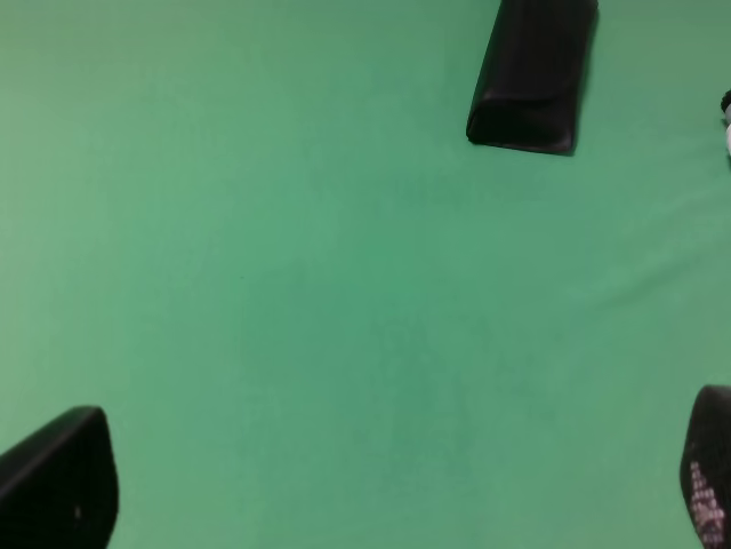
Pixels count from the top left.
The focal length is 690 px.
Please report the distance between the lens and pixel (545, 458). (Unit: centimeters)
Around 33.7 centimeters.
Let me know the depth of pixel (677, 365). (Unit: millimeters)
Around 362 millimeters.
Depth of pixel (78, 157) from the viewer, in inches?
Around 15.6 inches.
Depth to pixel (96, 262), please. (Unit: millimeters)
Around 371 millimeters.
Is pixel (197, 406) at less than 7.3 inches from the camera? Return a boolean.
False
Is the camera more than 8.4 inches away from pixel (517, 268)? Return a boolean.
True
